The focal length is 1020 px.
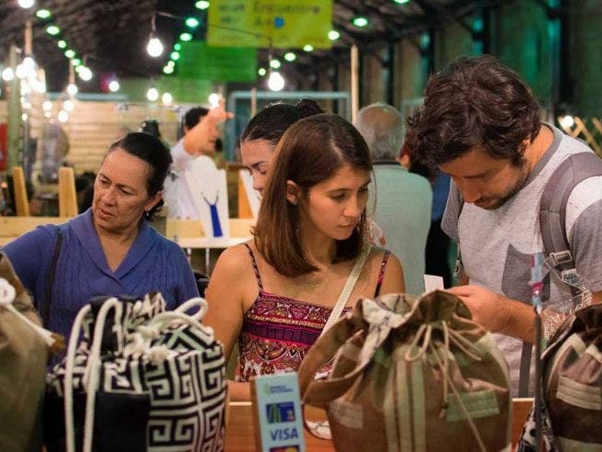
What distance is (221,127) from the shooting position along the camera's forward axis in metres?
18.2

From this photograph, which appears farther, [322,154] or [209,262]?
[209,262]

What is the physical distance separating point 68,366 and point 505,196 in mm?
1271

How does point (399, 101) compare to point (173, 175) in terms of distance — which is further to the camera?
point (399, 101)

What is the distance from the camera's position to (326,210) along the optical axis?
202 centimetres

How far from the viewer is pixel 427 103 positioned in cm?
209

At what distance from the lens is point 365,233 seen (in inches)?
88.8

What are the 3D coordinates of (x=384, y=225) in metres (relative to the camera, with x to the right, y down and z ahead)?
(0.31, 0.00, 3.77)

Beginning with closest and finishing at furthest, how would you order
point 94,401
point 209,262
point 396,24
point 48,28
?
point 94,401 < point 209,262 < point 48,28 < point 396,24

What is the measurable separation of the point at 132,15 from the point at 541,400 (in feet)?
66.9

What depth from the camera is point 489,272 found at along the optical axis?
2.24 metres

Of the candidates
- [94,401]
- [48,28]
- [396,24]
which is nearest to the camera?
[94,401]

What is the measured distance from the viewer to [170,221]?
608 cm

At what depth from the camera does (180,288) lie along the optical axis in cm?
264

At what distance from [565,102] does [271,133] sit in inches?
492

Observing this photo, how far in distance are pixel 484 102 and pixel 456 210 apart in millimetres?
522

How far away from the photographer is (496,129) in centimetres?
202

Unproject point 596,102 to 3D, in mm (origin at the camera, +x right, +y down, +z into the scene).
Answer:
(4038, -1685, 14056)

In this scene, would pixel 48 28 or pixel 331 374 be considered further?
pixel 48 28

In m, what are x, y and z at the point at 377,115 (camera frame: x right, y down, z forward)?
(0.31, -0.45, 4.19)

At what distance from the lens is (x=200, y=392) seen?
1.18 m

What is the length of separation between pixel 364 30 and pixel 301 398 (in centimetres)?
2251

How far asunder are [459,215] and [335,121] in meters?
0.51
